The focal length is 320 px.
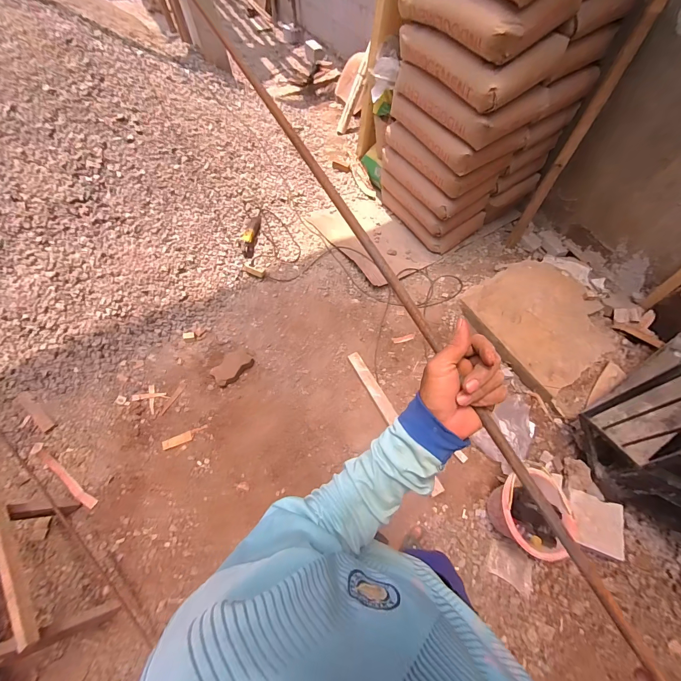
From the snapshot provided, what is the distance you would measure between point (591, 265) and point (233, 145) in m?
2.44

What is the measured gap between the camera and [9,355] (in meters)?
1.70

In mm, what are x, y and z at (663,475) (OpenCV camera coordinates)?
(1079, 452, 1073)

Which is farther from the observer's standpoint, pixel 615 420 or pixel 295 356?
pixel 295 356

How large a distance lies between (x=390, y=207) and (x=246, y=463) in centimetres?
185.3

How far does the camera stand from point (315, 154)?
2586 millimetres

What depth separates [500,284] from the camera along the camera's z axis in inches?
69.16

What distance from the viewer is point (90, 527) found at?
132.5 cm

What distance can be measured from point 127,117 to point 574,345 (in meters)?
2.74

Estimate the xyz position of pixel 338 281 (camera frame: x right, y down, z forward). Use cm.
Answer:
(-1.1, -37.0, 201.7)

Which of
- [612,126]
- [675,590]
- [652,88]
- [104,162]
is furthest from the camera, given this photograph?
[104,162]

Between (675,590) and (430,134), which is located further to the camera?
(430,134)

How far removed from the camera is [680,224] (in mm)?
1489

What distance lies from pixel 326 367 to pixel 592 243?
1724mm

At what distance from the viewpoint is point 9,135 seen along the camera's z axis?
1.74m

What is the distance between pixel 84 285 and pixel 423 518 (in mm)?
2141

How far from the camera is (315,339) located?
71.27 inches

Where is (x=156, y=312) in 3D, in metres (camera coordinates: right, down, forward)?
(-1.082, -0.164, 1.893)

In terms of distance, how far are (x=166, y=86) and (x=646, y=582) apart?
3454 mm

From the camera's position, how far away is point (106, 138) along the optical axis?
187.0 centimetres

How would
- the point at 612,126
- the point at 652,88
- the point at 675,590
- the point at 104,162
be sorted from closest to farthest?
the point at 675,590
the point at 652,88
the point at 612,126
the point at 104,162

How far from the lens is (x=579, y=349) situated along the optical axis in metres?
1.56
